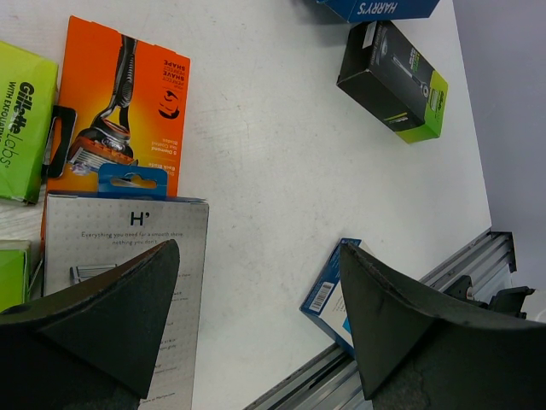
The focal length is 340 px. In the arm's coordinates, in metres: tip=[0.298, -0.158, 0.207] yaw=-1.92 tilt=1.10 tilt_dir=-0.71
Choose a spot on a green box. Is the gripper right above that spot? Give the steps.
Green box: pixel (27, 74)
Spot straight below the gripper: (145, 243)
Offset right in the image ≈ -0.095 m
Offset up in the image ≈ 0.109 m
Image right, in the arm's axes = (cos(yaw), sin(yaw)) = (cos(-1.92), sin(-1.92)) = (-0.342, -0.940)
Image up, in the arm's axes = (-sin(yaw), cos(yaw)) = (0.940, -0.342)
Move = offset right * image right + offset up * image up = -0.095 * (-0.342, -0.940) + 0.109 * (0.940, -0.342) = (0.135, 0.052) m
Target = tip + move = (0.298, -0.158) + (0.135, 0.052) = (0.433, -0.106) m
Distance to move = sqrt(0.135^2 + 0.052^2) = 0.145 m
Lined up (within 0.02 m)? 0.145 >= 0.02, so no
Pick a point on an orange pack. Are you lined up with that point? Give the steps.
Orange pack: pixel (124, 84)
Spot straight below the gripper: (145, 243)
Offset right in the image ≈ -0.032 m
Offset up in the image ≈ 0.131 m
Image right, in the arm's axes = (cos(yaw), sin(yaw)) = (cos(-1.92), sin(-1.92)) = (-0.342, -0.940)
Image up, in the arm's axes = (-sin(yaw), cos(yaw)) = (0.940, -0.342)
Move = offset right * image right + offset up * image up = -0.032 * (-0.342, -0.940) + 0.131 * (0.940, -0.342) = (0.134, -0.015) m
Target = tip + move = (0.298, -0.158) + (0.134, -0.015) = (0.432, -0.173) m
Distance to move = sqrt(0.134^2 + (-0.015)^2) = 0.135 m
Lined up (within 0.02 m)? 0.135 >= 0.02, so no
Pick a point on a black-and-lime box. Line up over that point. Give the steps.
Black-and-lime box: pixel (386, 74)
Spot straight below the gripper: (145, 243)
Offset right in the image ≈ 0.278 m
Offset up in the image ≈ 0.222 m
Image right, in the arm's axes = (cos(yaw), sin(yaw)) = (cos(-1.92), sin(-1.92)) = (-0.342, -0.940)
Image up, in the arm's axes = (-sin(yaw), cos(yaw)) = (0.940, -0.342)
Move = offset right * image right + offset up * image up = 0.278 * (-0.342, -0.940) + 0.222 * (0.940, -0.342) = (0.114, -0.337) m
Target = tip + move = (0.298, -0.158) + (0.114, -0.337) = (0.412, -0.495) m
Distance to move = sqrt(0.114^2 + (-0.337)^2) = 0.356 m
Lined up before the move (within 0.02 m)? 0.356 >= 0.02, so no
